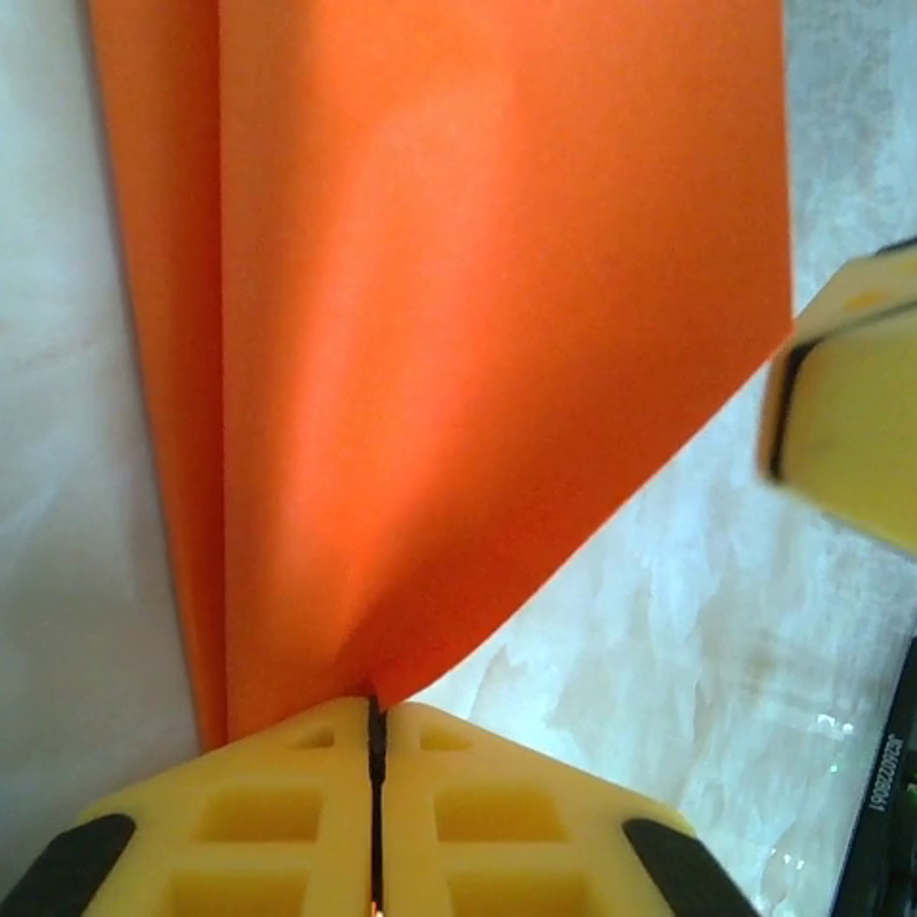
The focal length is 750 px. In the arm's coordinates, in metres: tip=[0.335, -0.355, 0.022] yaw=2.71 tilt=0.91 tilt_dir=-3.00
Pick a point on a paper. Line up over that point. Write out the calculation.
Paper: at (482, 325)
Spot straight below the gripper: (341, 725)
Error right in the image ≈ 0.009 m
Error up in the image ≈ 0.052 m
Image right, in the arm's axes = (cos(yaw), sin(yaw)) = (cos(2.71), sin(2.71)) = (-0.908, 0.418)
Image up, in the arm's axes = (-sin(yaw), cos(yaw)) = (-0.418, -0.908)
Move = error right * image right + error up * image up = 0.009 * (-0.908, 0.418) + 0.052 * (-0.418, -0.908) = (-0.030, -0.043) m
Goal = tip + move = (0.335, -0.355) + (-0.030, -0.043) = (0.305, -0.398) m
Distance to move = sqrt((-0.030)^2 + (-0.043)^2) = 0.052 m
Lined up before moving (within 0.02 m)? 0.052 >= 0.02, so no
